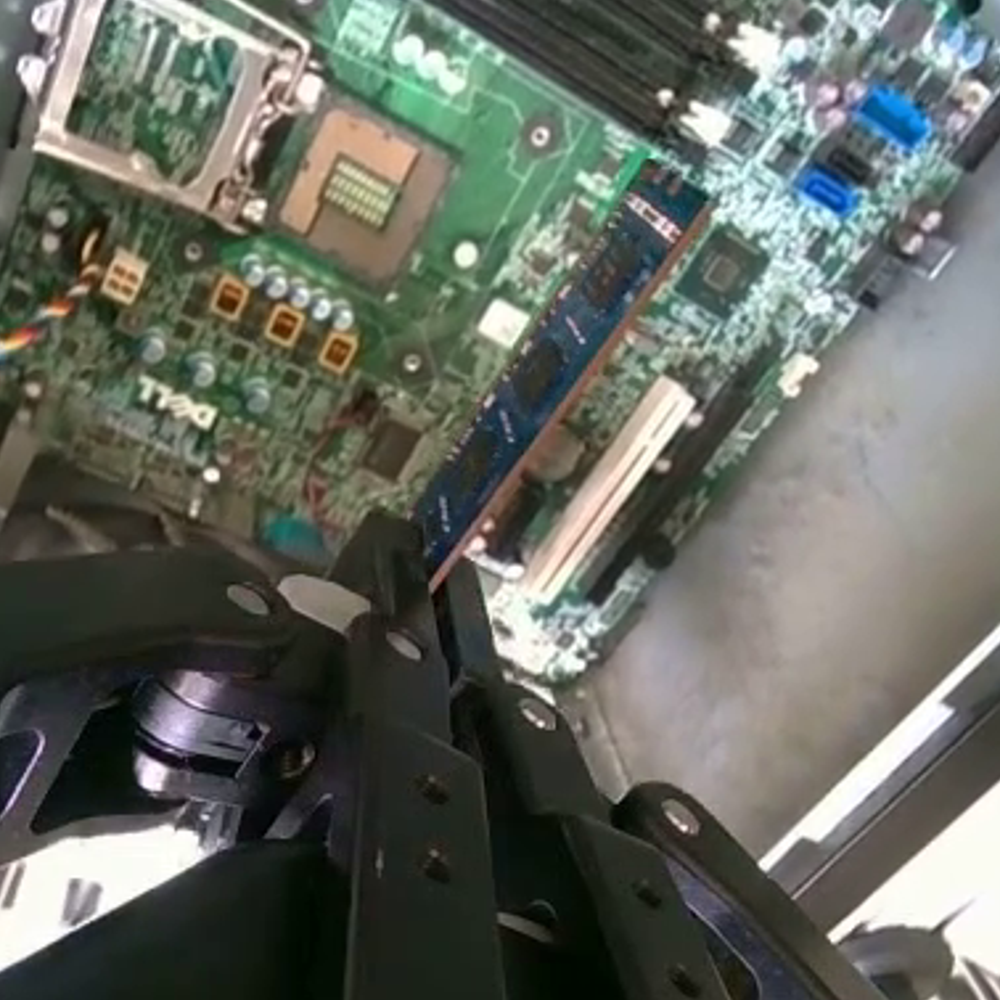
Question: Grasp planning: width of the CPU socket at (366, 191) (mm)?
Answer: ~41 millimetres

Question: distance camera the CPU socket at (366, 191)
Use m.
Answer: ~0.304 metres

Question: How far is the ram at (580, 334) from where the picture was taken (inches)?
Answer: ~5.7 inches

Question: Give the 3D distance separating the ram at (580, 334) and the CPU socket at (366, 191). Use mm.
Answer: ~184 millimetres

